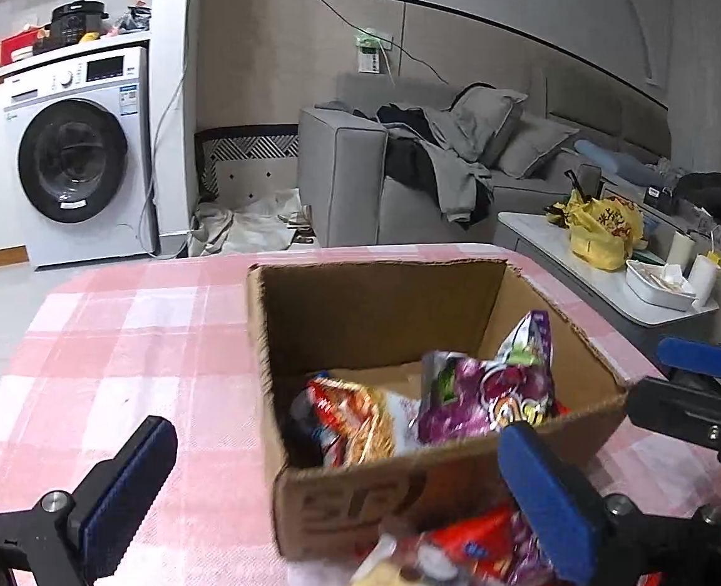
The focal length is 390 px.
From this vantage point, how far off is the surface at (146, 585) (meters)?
0.154 m
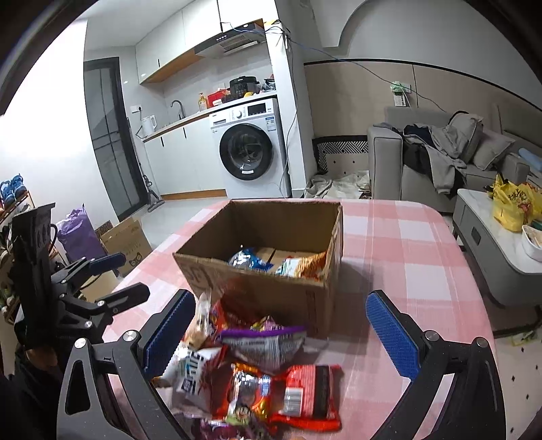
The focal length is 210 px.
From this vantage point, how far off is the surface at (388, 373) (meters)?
0.180 m
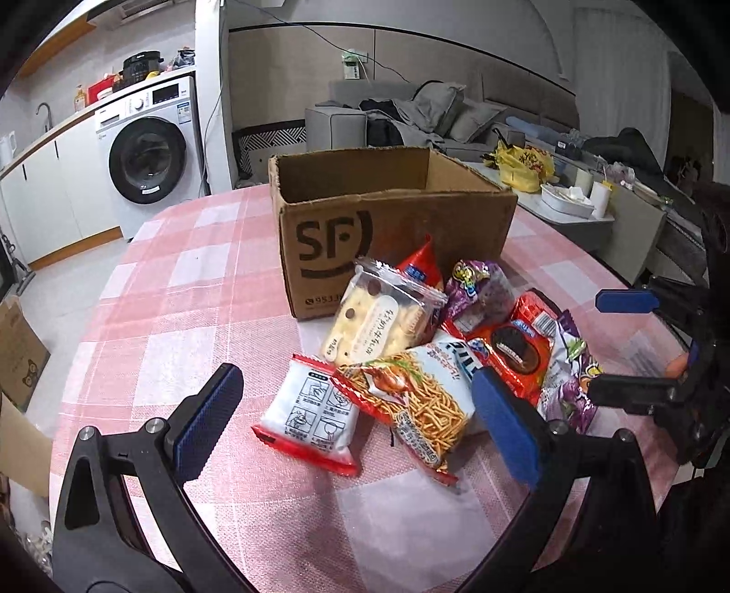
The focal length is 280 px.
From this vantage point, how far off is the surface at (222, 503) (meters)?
0.124 m
